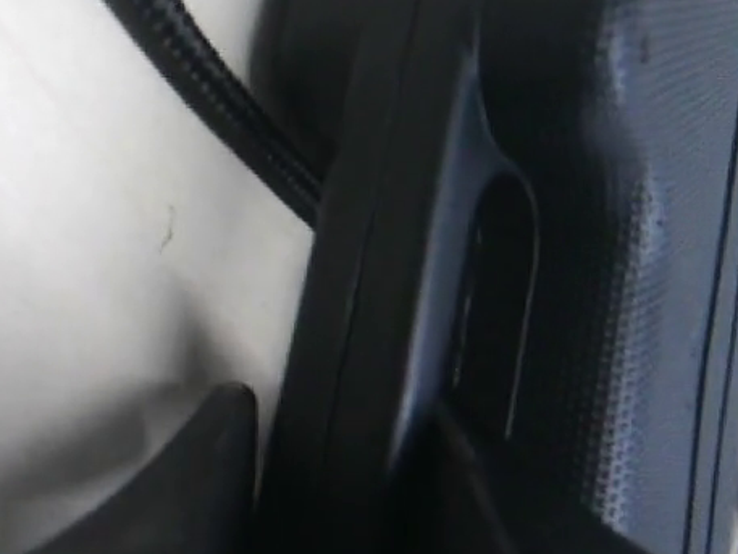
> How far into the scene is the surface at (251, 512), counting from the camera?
approximately 4.2 inches
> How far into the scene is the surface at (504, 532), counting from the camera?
approximately 3.1 inches
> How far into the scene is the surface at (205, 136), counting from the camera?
approximately 5.2 inches
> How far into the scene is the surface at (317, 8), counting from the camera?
approximately 5.2 inches
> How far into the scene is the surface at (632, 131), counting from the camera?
approximately 4.6 inches
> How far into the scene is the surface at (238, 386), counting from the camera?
approximately 4.6 inches
